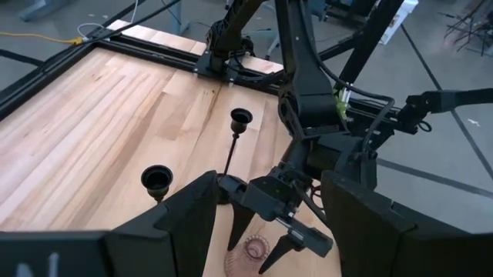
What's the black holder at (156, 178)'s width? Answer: The black holder at (156, 178): about 1.3 inches.
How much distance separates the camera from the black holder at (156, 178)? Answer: The black holder at (156, 178) sits about 10.9 inches away.
